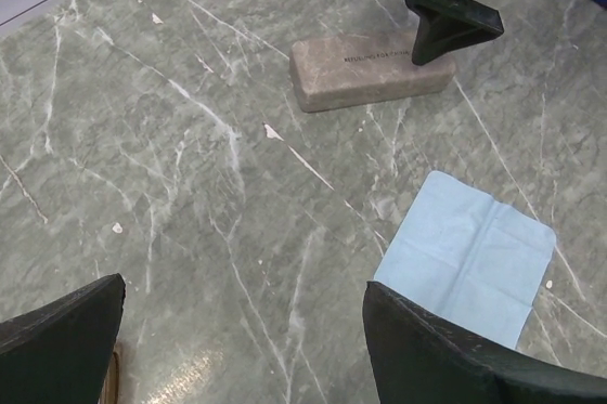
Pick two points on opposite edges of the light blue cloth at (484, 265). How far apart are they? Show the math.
Real span: about 13.3 cm
Endpoints: (401, 224), (536, 291)
Apparent span = sqrt((536 - 401)^2 + (291 - 224)^2) = 151 px
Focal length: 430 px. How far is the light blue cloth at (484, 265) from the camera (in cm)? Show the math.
Depth = focal length * real span / apparent span = 430 * 13.3 / 151 = 37.9 cm
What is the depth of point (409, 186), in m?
0.412
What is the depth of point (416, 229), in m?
0.397
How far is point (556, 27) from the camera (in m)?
0.484
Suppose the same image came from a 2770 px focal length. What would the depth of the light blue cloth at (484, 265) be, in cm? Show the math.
Depth = focal length * real span / apparent span = 2770 * 13.3 / 151 = 244.0 cm
